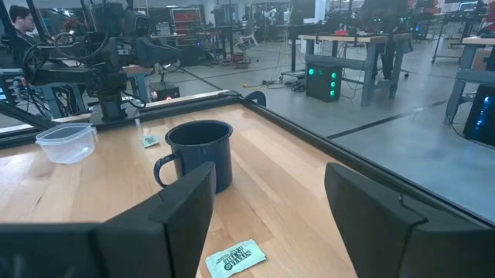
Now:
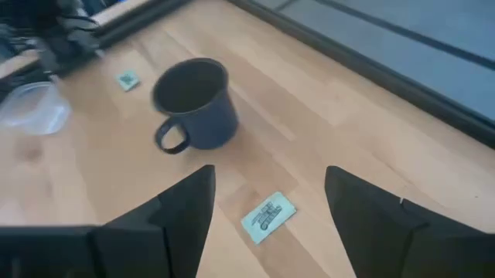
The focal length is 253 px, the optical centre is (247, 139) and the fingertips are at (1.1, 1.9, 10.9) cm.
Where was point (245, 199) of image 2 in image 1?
[217, 240]
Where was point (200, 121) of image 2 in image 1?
[198, 158]
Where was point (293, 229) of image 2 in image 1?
[257, 275]
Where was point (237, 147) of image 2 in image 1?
[224, 199]
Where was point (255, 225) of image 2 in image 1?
[219, 264]
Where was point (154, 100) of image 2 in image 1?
[165, 138]
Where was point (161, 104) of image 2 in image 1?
[170, 140]
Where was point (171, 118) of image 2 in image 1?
[174, 152]
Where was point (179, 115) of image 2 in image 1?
[182, 146]
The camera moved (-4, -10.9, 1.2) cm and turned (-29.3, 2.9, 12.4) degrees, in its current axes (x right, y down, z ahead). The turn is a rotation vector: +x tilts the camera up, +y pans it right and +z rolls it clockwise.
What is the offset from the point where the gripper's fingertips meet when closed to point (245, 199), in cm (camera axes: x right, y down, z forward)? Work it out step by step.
Same point in image 1: (217, 240)
Lens distortion: small
Corrected for the turn = (217, 240) rotated by (29.3, -2.9, -12.4) degrees = (214, 112)
Disparity in y = 112 − 199 = -87 px
Pixels from centre = 112 − 139 = -27 px
Depth = (focal length × move down − pixels from centre × move ahead) / disparity = (253 × (-10.9) − (-27) × 1.2) / (-87) = (-2757.7 − (-32.4)) / (-87) = -2725.3 / (-87) = 31.3 cm
Right of the camera = (x − centre x) × depth / focal length = (245 − 247) × 31.3 / 253 = -0.2 cm
Down from the camera = (y − centre y) × depth / focal length = (199 − 139) × 31.3 / 253 = 7.4 cm
Offset = (right, down, depth) − fingertips = (-0.2, 7.4, 31.3) − (1.1, 1.9, 10.9) = (-1.3, 5.5, 20.4) cm
Between the fingers? no
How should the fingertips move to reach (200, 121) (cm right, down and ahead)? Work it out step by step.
Same point in image 1: (198, 158)
Lens distortion: small
Corrected for the turn = (198, 158) rotated by (29.3, -2.9, -12.4) degrees = (170, 35)
Disparity in y = 35 − 121 = -86 px
Pixels from centre = 35 − 139 = -104 px
Depth = (focal length × move down − pixels from centre × move ahead) / disparity = (253 × (-10.9) − (-104) × 1.2) / (-86) = (-2757.7 − (-124.8)) / (-86) = -2632.9 / (-86) = 30.6 cm
Right of the camera = (x − centre x) × depth / focal length = (200 − 247) × 30.6 / 253 = -5.7 cm
Down from the camera = (y − centre y) × depth / focal length = (121 − 139) × 30.6 / 253 = -2.2 cm
Offset = (right, down, depth) − fingertips = (-5.7, -2.2, 30.6) − (1.1, 1.9, 10.9) = (-6.8, -4.1, 19.7) cm
Between the fingers? no
